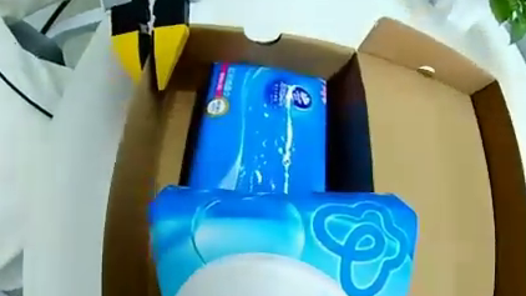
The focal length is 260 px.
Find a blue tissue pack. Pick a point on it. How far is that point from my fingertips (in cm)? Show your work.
Where the fingertips would meet: pixel (298, 294), depth ≈ 12.8 cm
Blue tissue pack: pixel (262, 126), depth ≈ 18.4 cm
Ahead = object depth − fingertip depth = 18.4 − 12.8 = 5.6 cm
Right of the fingertips ≈ -2.2 cm
Down from the fingertips ≈ -9.9 cm
Straight-line distance = √(ahead² + right² + down²) = √(5.6² + (-2.2)² + (-9.9)²) = 11.6 cm
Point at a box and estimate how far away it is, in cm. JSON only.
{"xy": [420, 129], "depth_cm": 17.7}
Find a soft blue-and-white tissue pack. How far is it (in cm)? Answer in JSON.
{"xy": [284, 287], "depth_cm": 6.6}
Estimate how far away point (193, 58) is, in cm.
18.9
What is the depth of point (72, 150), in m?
0.201
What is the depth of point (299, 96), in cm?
19.7
